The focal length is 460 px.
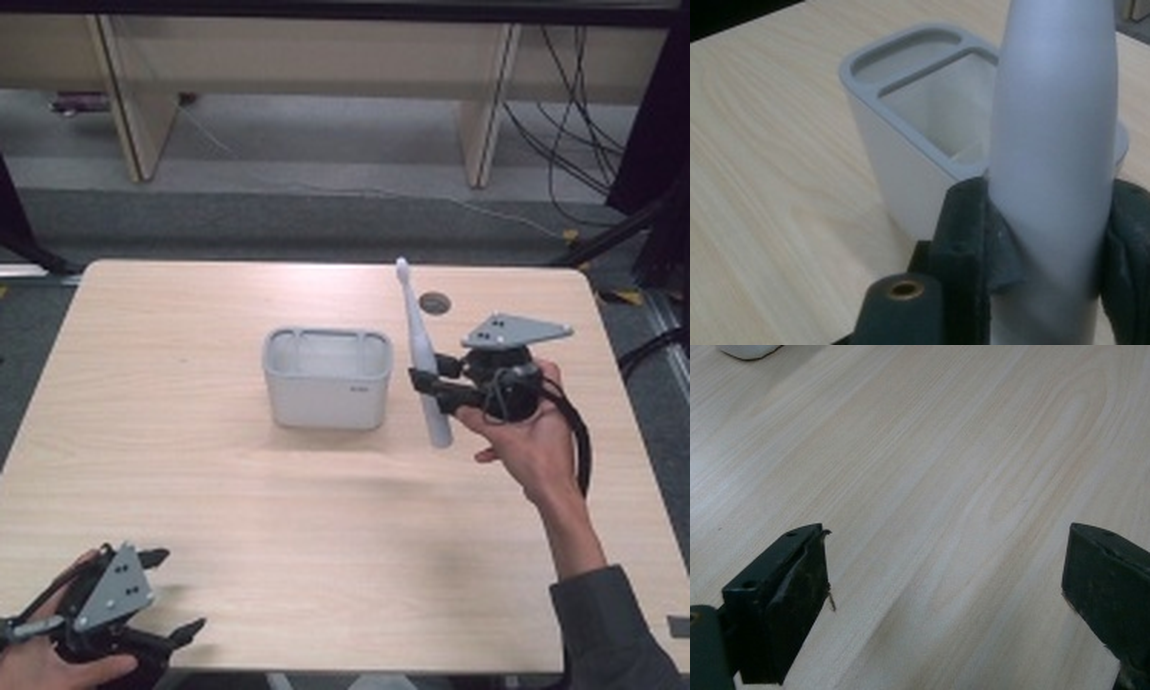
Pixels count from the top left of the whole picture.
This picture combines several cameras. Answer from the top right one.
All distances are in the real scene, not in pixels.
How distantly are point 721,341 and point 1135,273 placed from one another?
0.878ft

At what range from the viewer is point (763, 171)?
376mm

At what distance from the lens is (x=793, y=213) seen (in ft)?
1.119

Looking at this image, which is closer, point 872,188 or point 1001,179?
point 1001,179

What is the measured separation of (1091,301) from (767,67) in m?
0.448

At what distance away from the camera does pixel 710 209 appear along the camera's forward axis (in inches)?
13.99

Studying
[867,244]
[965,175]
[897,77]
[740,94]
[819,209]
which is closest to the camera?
[965,175]

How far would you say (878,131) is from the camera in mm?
240

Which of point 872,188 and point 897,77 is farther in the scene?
point 872,188

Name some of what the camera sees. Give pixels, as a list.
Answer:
- holder (916, 120)

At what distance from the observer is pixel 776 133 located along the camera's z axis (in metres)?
0.406

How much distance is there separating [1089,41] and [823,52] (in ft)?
1.455

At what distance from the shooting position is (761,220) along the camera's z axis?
34.1 centimetres

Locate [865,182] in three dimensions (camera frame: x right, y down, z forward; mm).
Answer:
(-38, 7, 353)

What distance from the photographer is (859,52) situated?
264 mm

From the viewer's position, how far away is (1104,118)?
0.079 m

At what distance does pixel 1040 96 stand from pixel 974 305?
0.037 m

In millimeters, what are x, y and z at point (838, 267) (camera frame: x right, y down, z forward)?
(-50, 60, 304)
